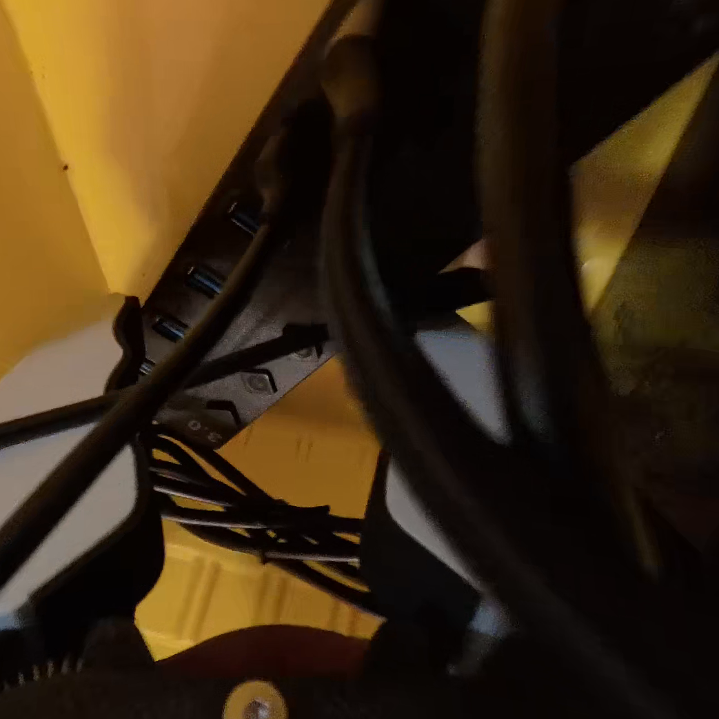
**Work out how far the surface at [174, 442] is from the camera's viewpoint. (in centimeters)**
14.5cm.

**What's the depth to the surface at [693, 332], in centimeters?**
10.5cm.

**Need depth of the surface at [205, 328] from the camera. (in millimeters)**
92mm.

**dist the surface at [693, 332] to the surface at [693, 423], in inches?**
0.6in.

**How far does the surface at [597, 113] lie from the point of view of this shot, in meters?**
0.088m.

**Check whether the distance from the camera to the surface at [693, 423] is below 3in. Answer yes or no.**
No.

